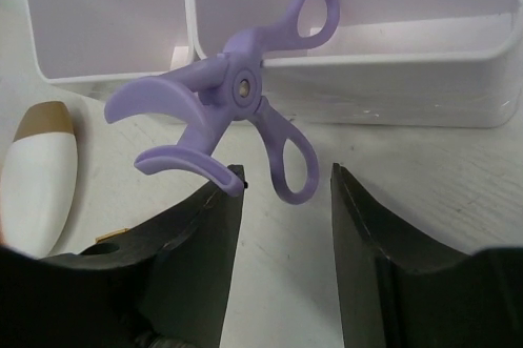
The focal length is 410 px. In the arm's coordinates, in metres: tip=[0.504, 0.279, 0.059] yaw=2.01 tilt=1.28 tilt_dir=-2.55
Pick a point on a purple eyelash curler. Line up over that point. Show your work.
Purple eyelash curler: at (213, 93)
Going straight down, the gripper lands at: (285, 177)
Offset right in the picture ≈ 0.006 m, after correcting for the viewing angle (in raw pixels, the point is left of the landing spot)
Offset up in the picture ≈ 0.011 m
Picture right, in the arm's axes = (cos(yaw), sin(yaw)) = (cos(2.01), sin(2.01)) = (-0.425, 0.905)
Picture up, in the arm's axes = (-sin(yaw), cos(yaw)) = (-0.905, -0.425)
Move = offset right · picture right + offset up · picture up = 0.006 · (-0.425, 0.905) + 0.011 · (-0.905, -0.425) = (-0.013, 0.001) m
Target = tip + move = (0.504, 0.279) + (-0.013, 0.001) = (0.491, 0.280) m
Distance to move = √((-0.013)² + 0.001²) = 0.013 m
Lined up to begin with (within 0.02 m)? 0.013 < 0.02, so yes
